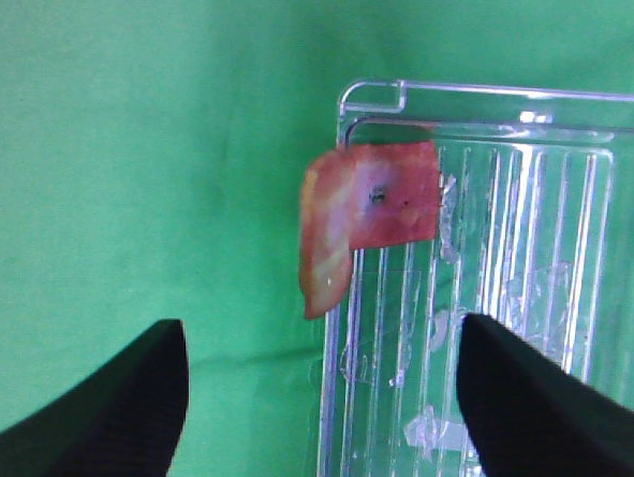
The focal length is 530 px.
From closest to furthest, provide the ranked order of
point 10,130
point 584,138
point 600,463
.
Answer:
1. point 600,463
2. point 10,130
3. point 584,138

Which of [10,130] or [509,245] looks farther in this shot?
[509,245]

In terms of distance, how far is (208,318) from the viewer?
0.23 m

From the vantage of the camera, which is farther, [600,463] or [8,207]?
[8,207]

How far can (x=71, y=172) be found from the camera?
21.0 centimetres

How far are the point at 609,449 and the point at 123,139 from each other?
0.19 m

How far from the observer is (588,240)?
0.768 ft

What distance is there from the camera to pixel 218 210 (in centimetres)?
21.8

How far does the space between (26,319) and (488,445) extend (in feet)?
0.62

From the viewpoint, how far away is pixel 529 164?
0.742 feet

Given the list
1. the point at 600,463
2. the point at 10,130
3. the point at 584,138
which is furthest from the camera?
the point at 584,138

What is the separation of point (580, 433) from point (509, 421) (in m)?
0.02

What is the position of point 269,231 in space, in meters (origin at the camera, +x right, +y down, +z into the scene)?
(-0.020, -0.003, 0.222)

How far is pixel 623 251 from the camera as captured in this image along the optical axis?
234 mm

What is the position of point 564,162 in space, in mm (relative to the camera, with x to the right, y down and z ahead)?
(106, -33, 227)

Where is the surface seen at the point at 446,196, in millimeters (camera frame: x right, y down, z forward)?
(55, -18, 225)

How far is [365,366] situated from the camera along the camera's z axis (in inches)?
9.27

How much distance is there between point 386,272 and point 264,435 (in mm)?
90

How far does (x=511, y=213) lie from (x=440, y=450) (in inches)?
4.41

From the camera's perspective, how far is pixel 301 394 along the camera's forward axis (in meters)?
0.24

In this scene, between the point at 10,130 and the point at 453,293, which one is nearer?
the point at 10,130

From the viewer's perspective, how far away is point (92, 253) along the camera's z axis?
21.7 centimetres

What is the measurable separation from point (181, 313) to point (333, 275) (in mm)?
105
